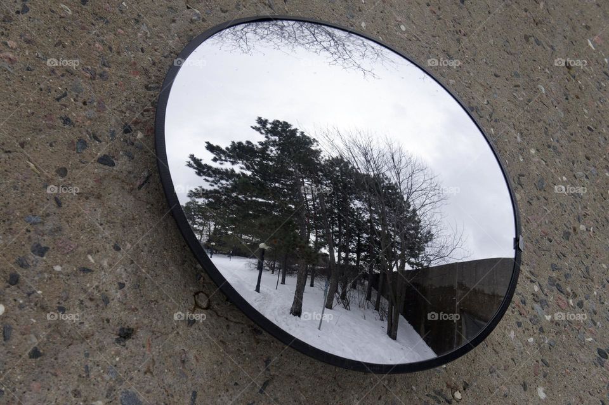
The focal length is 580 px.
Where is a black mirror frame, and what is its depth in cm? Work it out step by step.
Location: (238, 298)
Opposite edges: (160, 94), (467, 351)
Size in the image = sqrt((467 - 160)^2 + (351 - 94)^2) = 400 px
Real size ≈ 58.5 cm
Distance from the camera = focal length * real size / size in the image = 580 * 58.5 / 400 = 84.8 cm
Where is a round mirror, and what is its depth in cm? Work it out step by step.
Location: (336, 195)
Opposite edges: (184, 50), (488, 332)
Size in the image = sqrt((488 - 184)^2 + (332 - 50)^2) = 415 px
Real size ≈ 67.9 cm
Distance from the camera = focal length * real size / size in the image = 580 * 67.9 / 415 = 94.9 cm
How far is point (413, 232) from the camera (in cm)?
99.9
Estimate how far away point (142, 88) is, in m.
0.903
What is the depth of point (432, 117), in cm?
114.9
